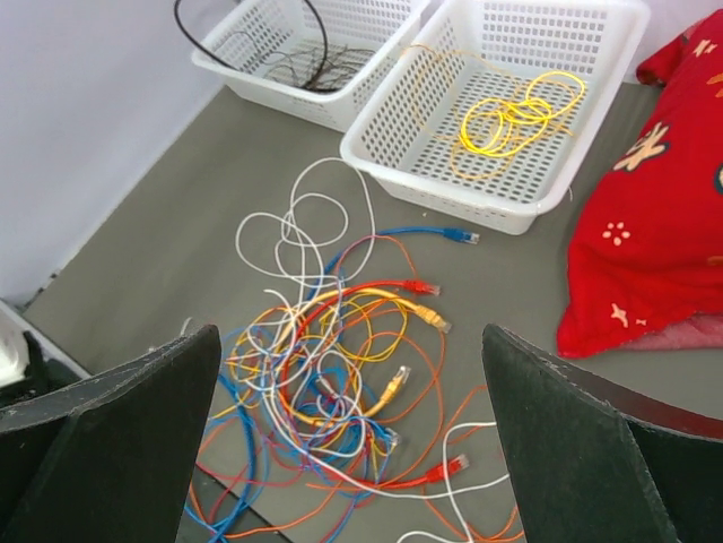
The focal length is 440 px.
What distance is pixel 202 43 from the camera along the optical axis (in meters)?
0.75

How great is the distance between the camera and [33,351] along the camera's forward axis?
1.613 feet

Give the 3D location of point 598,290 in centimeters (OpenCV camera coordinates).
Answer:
(23.9, 1.5, 44.5)

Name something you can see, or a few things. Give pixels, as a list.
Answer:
- tangled multicoloured cables (327, 372)

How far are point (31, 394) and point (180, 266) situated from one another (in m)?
0.25

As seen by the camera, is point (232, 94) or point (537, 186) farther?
point (232, 94)

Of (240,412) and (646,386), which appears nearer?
(646,386)

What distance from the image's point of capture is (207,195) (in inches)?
28.13

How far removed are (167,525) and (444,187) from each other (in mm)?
414

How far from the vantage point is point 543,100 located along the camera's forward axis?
0.62 m

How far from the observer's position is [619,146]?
21.95 inches

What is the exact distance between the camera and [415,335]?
50.6cm

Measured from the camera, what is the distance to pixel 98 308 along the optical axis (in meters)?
0.66

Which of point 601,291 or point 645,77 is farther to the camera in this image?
point 645,77

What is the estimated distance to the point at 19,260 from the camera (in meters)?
0.74

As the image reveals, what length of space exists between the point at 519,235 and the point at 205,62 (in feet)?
1.88

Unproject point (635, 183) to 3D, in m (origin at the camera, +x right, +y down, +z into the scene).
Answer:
(0.268, -0.089, 0.429)

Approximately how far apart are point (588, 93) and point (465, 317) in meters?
0.37
